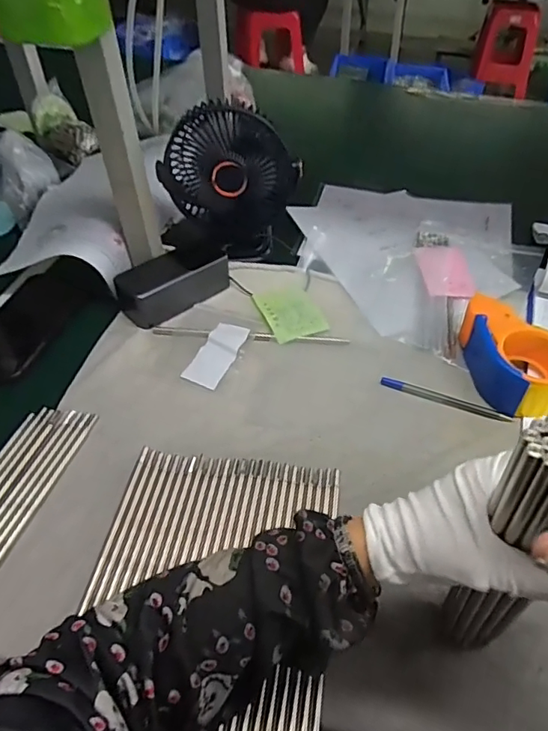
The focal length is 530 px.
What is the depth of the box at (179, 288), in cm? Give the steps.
Endpoints: (120, 309), (226, 256)
True size ≈ 14.1 cm
Size in pixels = √((226 - 120)² + (309 - 256)²) = 119 px
Depth = focal length · true size / size in pixels = 530 · 14.1 / 119 = 62.8 cm
